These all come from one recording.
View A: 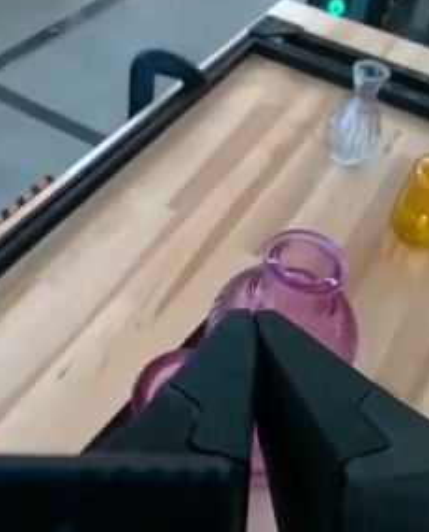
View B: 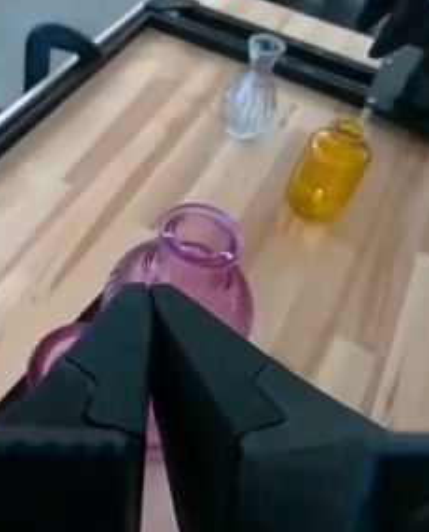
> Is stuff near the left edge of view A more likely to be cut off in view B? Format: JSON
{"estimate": "yes"}
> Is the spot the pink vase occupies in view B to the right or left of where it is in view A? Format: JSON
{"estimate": "left"}
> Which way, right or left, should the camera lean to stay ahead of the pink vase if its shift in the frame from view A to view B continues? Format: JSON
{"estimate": "left"}
